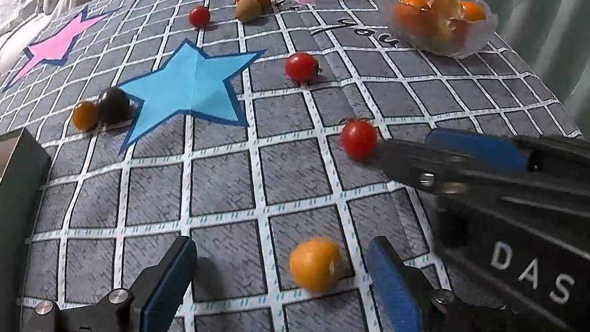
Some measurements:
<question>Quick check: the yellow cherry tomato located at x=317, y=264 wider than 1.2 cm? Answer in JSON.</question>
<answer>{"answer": true}</answer>
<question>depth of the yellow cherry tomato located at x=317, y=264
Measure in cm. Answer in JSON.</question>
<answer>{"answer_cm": 10.3}</answer>
